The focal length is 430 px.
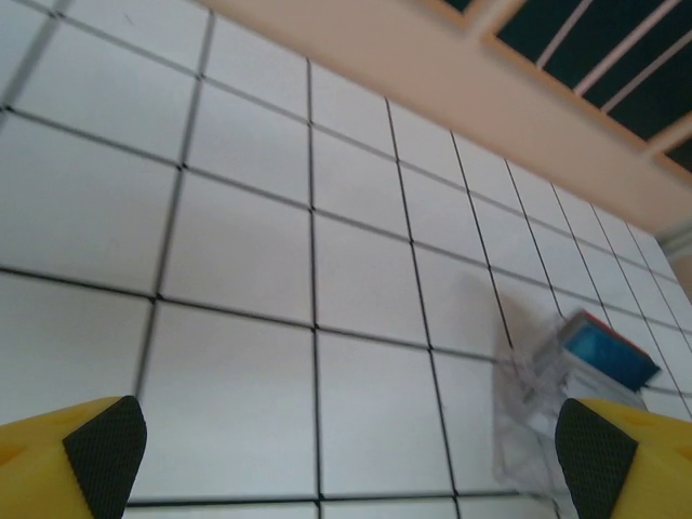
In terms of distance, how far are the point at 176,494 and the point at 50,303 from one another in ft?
0.362

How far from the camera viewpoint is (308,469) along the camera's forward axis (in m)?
0.233

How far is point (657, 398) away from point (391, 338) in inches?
14.69

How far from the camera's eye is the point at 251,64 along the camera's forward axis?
38.6cm

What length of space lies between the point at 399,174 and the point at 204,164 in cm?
19.8

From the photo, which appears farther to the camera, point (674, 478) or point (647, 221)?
point (647, 221)

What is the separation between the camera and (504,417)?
0.330 m

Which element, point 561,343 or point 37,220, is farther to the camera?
point 561,343

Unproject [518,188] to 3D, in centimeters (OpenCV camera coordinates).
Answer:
(22.7, -9.5, 55.4)

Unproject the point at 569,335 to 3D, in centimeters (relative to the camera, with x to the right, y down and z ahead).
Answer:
(16.8, 5.5, 31.6)

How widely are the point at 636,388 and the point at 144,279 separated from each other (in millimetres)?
364

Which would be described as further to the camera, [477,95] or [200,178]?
[477,95]

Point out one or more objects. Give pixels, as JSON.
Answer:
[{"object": "wrinkled-looking clear plastic tray", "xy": [524, 406]}]

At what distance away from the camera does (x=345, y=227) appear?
0.346 metres

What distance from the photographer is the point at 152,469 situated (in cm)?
19.6

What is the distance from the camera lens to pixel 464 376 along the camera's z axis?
1.093 feet

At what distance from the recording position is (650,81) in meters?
0.502

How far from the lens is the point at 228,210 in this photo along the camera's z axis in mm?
293
